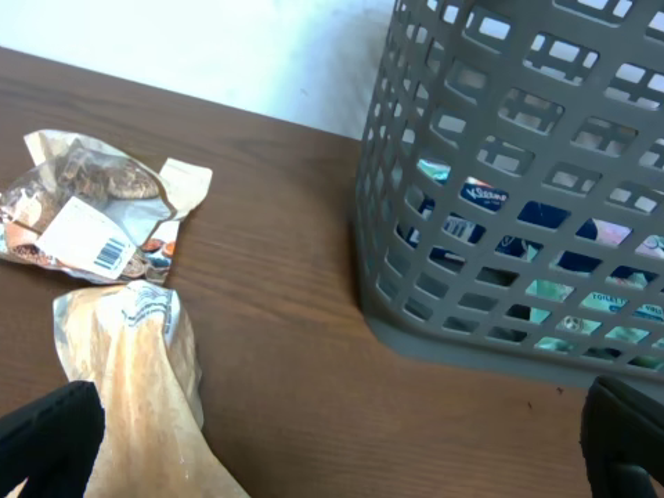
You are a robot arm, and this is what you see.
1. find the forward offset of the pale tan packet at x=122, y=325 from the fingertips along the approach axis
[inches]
Approximately 4.3 inches.
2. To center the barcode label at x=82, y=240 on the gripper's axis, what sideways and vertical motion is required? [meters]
The alignment correction needed for the barcode label at x=82, y=240 in the end effector's frame is 0.141 meters to the left and 0.042 meters down.
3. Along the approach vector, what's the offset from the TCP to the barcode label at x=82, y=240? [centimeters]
Approx. 17.6 centimeters.
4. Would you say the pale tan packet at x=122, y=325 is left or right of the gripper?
I'd say left.
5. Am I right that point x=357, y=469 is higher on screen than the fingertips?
No.
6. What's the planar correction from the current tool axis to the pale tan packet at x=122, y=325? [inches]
It's 3.7 inches to the left and 2.2 inches down in the gripper's frame.
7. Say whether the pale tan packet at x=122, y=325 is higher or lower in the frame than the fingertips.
In the frame, the pale tan packet at x=122, y=325 appears higher than the fingertips.
